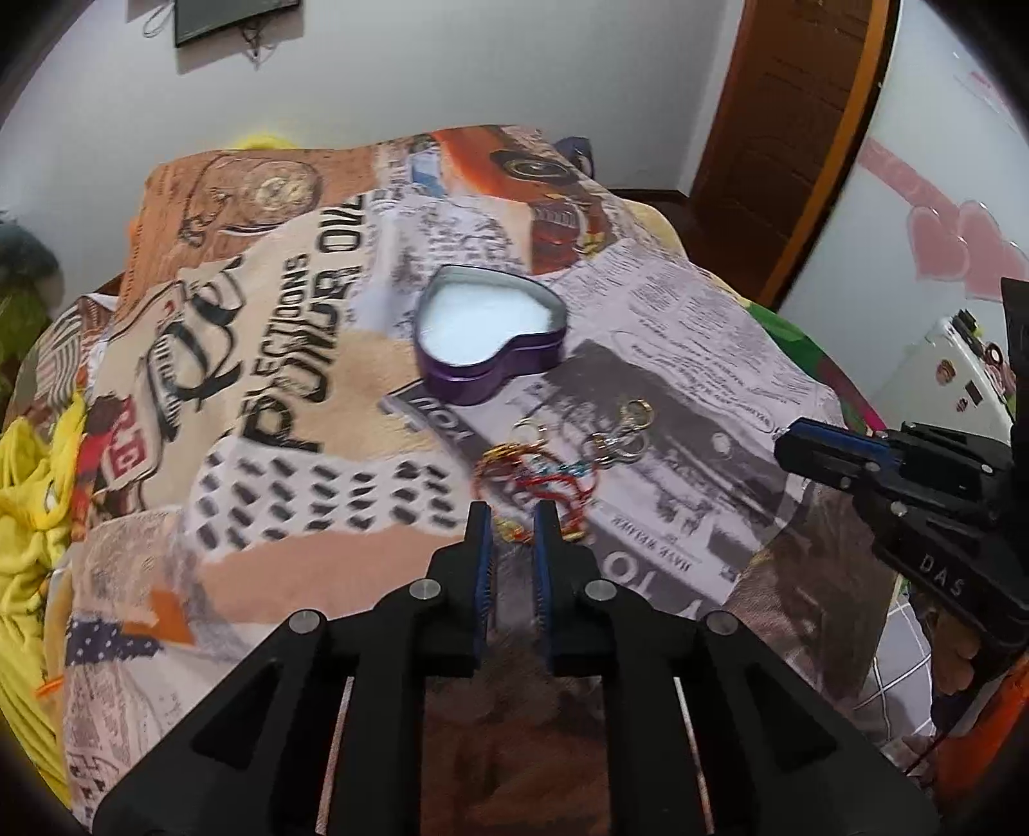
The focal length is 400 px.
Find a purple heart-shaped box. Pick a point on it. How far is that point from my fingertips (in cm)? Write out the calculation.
Where the fingertips would meet: at (515, 518), depth ≈ 13.1 cm
Purple heart-shaped box: at (483, 326), depth ≈ 24.1 cm
Ahead = object depth − fingertip depth = 24.1 − 13.1 = 11.0 cm
Right of the fingertips ≈ -2.0 cm
Down from the fingertips ≈ -9.0 cm
Distance = √(ahead² + right² + down²) = √(11.0² + (-2.0)² + (-9.0)²) = 14.4 cm
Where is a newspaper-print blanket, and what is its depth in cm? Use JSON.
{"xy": [269, 462], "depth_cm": 15.2}
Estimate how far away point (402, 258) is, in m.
0.28
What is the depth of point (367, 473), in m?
0.18
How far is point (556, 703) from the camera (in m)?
0.11
